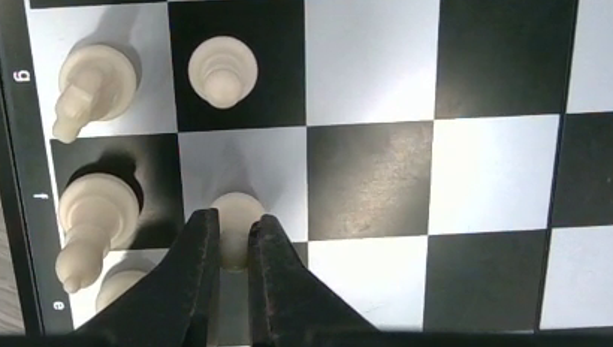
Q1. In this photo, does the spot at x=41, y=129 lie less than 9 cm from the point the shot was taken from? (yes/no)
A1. No

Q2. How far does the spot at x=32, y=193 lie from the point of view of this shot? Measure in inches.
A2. Approximately 6.2 in

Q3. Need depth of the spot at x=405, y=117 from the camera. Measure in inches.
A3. Approximately 6.4 in

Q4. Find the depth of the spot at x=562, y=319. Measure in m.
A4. Approximately 0.189 m

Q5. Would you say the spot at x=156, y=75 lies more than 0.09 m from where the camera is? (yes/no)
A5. Yes

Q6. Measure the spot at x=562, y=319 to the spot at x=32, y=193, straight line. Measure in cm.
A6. Approximately 14.8 cm

